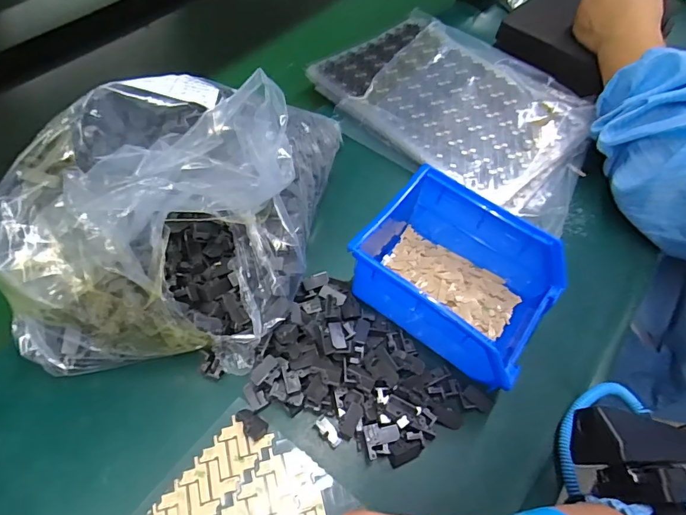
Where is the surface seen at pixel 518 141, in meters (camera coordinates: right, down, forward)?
(0.180, -0.120, 0.459)

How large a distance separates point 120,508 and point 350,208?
0.278 m

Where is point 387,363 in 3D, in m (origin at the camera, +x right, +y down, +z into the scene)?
(0.031, 0.075, 0.313)

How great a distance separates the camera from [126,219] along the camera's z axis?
9.51 inches

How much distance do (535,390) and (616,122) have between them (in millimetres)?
271

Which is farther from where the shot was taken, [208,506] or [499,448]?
[499,448]

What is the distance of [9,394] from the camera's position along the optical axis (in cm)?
29.1

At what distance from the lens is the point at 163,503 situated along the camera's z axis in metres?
0.264

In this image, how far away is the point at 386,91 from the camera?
480 mm

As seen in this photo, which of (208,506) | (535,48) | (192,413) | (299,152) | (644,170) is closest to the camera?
(208,506)

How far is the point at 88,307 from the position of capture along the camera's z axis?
262mm

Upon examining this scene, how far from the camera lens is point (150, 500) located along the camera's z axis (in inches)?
10.50

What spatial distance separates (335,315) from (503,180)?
223 mm

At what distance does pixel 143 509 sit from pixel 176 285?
0.140 meters

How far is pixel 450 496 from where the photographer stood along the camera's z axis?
0.935ft

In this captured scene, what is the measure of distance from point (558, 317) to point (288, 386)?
25.2 centimetres

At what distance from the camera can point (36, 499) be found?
258mm

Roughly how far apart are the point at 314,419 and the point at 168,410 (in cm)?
9.9

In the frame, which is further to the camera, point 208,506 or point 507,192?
point 507,192

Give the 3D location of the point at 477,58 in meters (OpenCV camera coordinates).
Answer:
(0.160, -0.239, 0.531)

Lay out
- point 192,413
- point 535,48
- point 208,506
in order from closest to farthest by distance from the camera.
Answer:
point 208,506
point 192,413
point 535,48

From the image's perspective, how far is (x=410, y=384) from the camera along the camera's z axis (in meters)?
0.314

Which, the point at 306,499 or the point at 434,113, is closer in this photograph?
the point at 306,499
